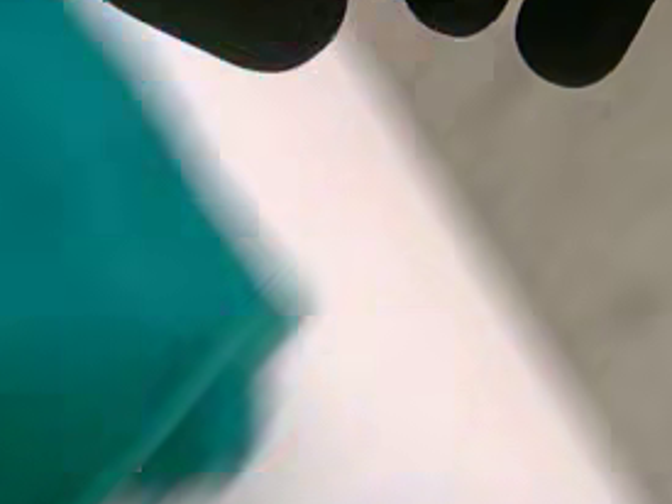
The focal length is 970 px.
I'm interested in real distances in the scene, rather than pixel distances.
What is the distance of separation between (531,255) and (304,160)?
0.189 metres

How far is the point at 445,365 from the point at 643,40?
25.2cm

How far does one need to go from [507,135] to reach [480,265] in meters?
0.095

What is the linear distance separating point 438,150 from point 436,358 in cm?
21.2

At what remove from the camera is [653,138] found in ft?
1.969

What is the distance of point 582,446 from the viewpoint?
23.11 inches

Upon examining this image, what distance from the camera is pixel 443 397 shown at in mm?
501

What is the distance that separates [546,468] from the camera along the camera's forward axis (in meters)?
0.536

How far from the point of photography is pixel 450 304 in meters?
0.567

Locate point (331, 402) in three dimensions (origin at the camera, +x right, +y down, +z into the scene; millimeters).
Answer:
(-1, 64, 435)

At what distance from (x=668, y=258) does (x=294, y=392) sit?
0.295 metres

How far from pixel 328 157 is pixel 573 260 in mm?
184

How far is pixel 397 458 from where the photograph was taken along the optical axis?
0.443 metres

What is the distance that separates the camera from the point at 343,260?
0.515 meters

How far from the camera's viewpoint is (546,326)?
0.648 m

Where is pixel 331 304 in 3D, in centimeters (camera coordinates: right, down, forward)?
(-0.1, 2.5, 48.1)

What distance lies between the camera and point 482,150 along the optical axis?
66.9 centimetres

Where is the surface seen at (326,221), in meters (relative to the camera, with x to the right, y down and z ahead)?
(-0.004, -0.017, 0.529)
